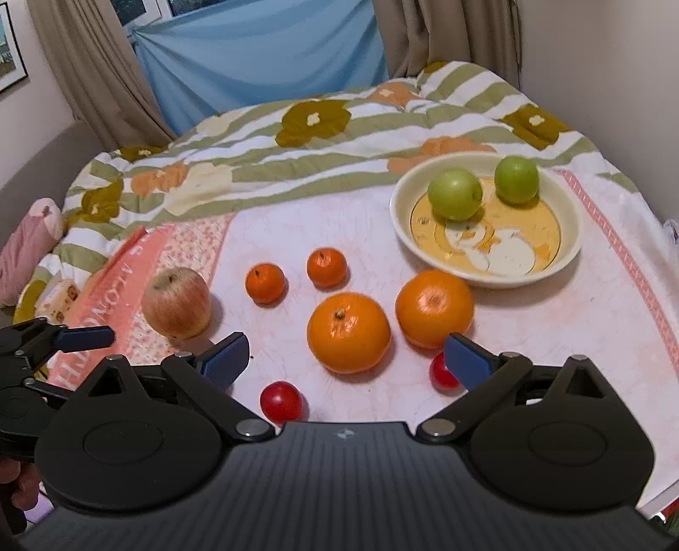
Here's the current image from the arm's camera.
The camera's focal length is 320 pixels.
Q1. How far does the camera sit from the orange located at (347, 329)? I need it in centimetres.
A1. about 20.9 cm

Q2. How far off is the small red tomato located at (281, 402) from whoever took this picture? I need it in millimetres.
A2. about 201 mm

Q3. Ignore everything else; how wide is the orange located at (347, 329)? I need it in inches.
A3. about 2.3 in

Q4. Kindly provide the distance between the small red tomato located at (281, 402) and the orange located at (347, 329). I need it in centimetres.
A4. about 7.0 cm

